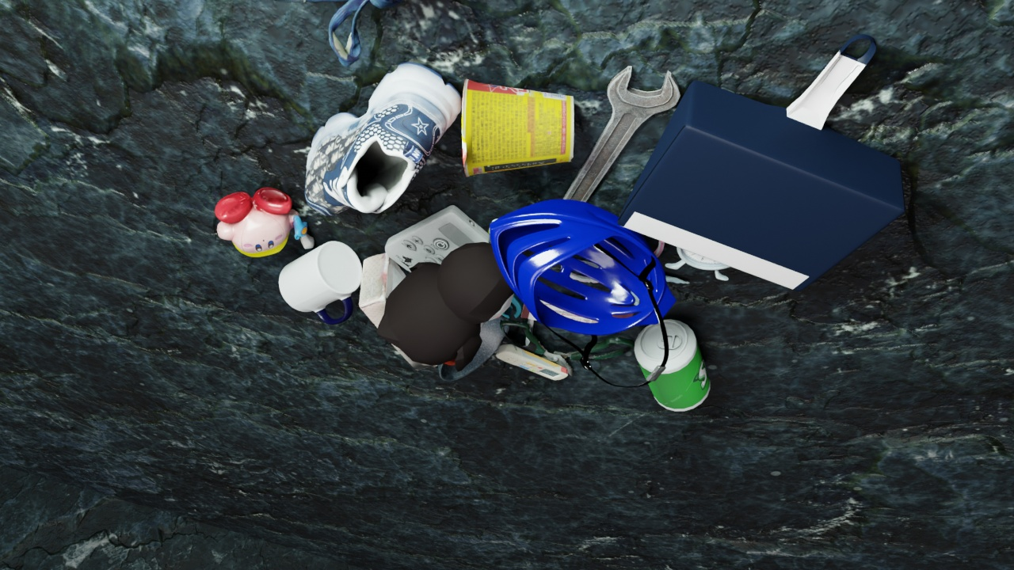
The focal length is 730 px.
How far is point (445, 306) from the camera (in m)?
0.876
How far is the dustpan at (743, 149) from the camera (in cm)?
74.2
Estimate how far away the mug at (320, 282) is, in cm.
105.4
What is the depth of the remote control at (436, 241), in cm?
99.1
